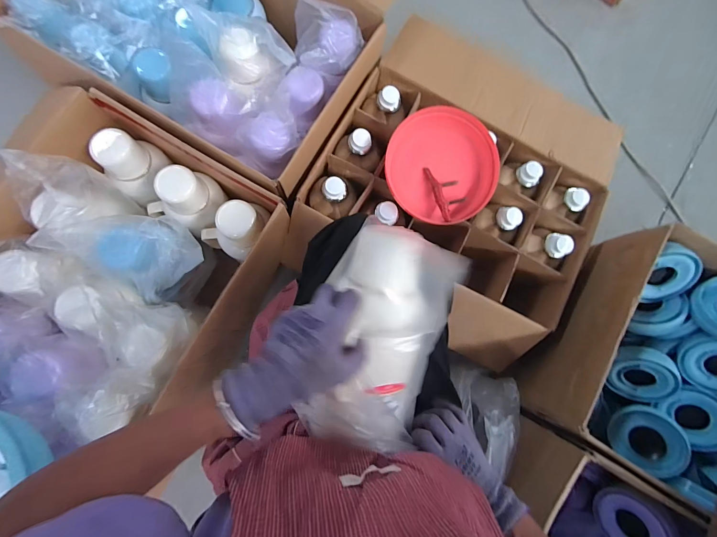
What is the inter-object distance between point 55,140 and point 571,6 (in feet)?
5.131

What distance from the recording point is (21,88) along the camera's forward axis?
2.996 ft

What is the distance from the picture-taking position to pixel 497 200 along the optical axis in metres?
0.746

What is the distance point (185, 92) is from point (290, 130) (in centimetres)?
23.3

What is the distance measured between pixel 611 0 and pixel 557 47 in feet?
0.770

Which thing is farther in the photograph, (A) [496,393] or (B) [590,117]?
(B) [590,117]

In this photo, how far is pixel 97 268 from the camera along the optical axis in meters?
0.592

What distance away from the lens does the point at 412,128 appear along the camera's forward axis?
649 mm

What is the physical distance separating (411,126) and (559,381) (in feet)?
1.893

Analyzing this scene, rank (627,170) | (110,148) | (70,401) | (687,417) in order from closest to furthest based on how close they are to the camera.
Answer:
1. (70,401)
2. (110,148)
3. (687,417)
4. (627,170)

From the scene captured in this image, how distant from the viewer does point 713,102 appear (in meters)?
1.078

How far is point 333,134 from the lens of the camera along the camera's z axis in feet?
2.294

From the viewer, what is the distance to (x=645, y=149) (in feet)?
3.549

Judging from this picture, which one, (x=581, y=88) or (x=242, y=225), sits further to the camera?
(x=581, y=88)

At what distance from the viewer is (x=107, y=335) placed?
0.555 m

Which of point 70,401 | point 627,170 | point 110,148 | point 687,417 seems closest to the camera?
point 70,401

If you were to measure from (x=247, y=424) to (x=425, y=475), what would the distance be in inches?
7.14

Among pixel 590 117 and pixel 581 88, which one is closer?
pixel 590 117

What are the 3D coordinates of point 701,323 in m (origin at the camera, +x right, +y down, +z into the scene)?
(0.704, 0.113, 0.667)

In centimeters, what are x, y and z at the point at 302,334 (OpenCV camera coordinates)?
(-5.2, 6.2, 30.4)

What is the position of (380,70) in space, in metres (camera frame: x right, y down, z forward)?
(0.050, -0.448, 0.737)

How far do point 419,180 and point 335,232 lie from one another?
0.280 m

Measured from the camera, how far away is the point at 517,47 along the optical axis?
3.747 feet
